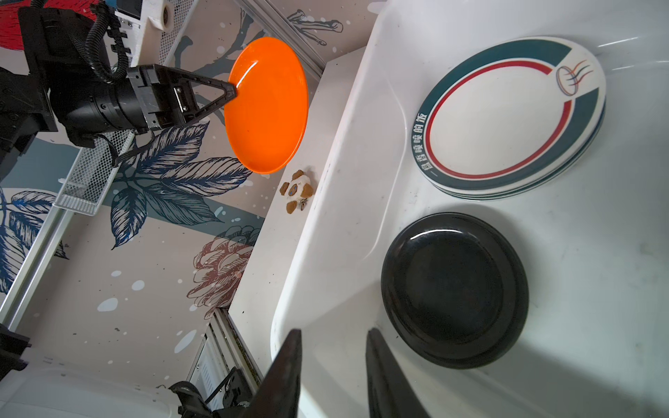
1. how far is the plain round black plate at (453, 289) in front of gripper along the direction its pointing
132 mm
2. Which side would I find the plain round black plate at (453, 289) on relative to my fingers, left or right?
right
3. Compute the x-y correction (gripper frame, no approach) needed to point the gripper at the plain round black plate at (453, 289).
137 mm to the right, 110 mm down
